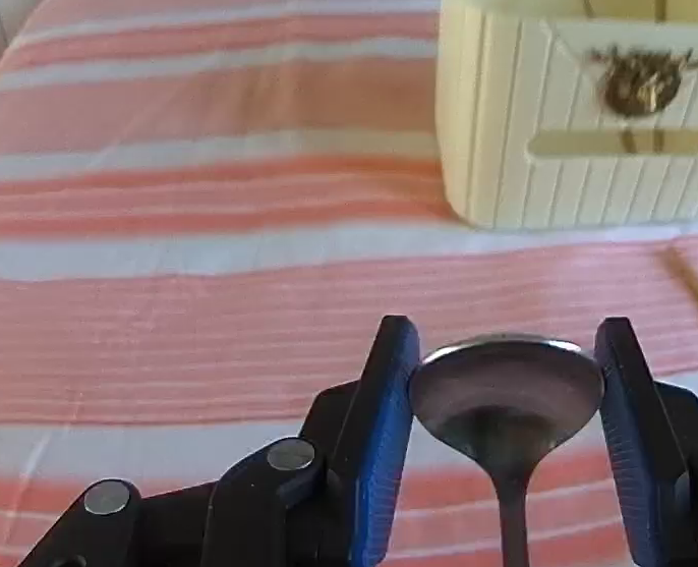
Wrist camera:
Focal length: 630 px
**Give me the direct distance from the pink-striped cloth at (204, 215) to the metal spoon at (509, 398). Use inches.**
10.2 in

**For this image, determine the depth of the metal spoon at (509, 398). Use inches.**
4.1 in

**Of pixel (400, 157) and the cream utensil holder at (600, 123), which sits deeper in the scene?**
pixel (400, 157)

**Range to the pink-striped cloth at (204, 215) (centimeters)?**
33.4 cm

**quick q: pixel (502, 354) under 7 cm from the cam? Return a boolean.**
false

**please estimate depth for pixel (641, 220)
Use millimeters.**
309 mm

